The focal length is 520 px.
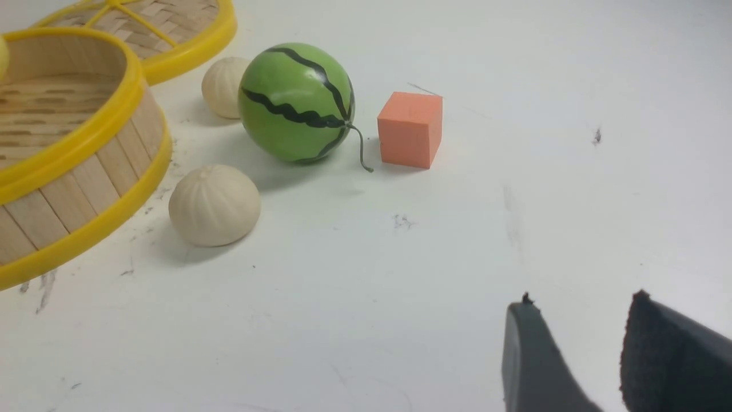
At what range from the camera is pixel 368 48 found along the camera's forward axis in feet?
1.555

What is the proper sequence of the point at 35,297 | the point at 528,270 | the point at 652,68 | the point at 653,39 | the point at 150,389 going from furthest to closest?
the point at 653,39, the point at 652,68, the point at 35,297, the point at 528,270, the point at 150,389

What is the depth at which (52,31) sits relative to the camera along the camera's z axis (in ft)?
1.337

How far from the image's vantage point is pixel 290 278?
0.947 feet

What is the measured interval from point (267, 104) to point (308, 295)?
118 mm

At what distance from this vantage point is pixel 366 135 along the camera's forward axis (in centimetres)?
37.9

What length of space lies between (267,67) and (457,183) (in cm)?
13.7

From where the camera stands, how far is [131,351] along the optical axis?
0.266 metres

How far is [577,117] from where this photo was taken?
0.367 m

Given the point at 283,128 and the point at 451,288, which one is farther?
the point at 283,128

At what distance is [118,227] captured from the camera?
333 mm

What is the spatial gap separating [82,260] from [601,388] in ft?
0.964

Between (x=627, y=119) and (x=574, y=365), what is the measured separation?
20.1cm

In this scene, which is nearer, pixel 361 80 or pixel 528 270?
pixel 528 270

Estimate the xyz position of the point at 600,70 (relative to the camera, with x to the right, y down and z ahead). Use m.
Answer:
(0.175, -0.114, 0.408)

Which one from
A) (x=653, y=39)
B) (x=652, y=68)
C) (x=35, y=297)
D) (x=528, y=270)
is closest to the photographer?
(x=528, y=270)

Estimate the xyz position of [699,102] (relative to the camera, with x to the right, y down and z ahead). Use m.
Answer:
(0.226, -0.080, 0.366)

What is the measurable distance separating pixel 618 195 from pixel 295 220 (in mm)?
195

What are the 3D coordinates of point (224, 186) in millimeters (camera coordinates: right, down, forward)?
(-87, -17, 297)

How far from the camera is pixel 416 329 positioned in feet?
0.846

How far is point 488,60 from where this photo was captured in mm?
438

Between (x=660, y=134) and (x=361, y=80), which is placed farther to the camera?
(x=361, y=80)

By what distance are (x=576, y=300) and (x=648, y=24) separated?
0.315 metres
